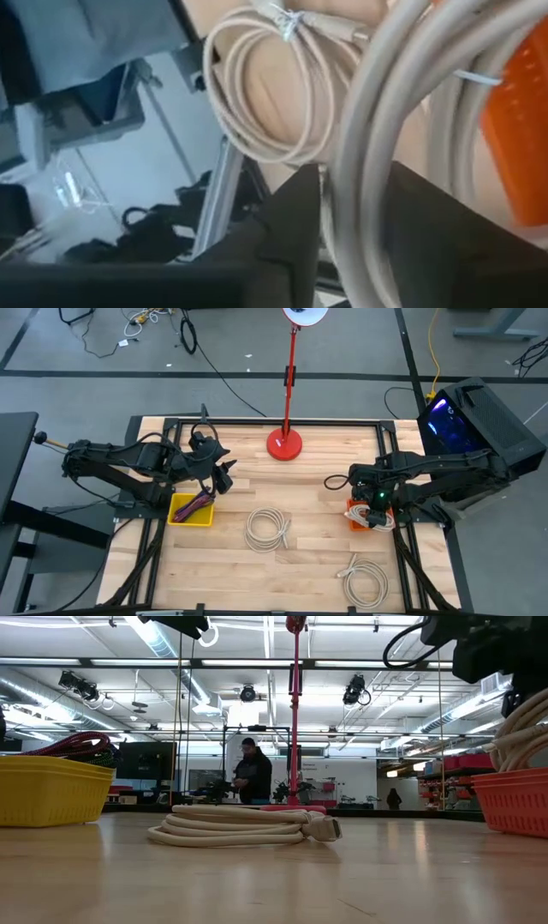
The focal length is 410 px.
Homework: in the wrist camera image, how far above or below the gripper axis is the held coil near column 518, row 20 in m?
up by 0.042 m

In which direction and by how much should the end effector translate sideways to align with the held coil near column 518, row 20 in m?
right by 0.037 m

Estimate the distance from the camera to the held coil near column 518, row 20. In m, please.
0.094 m

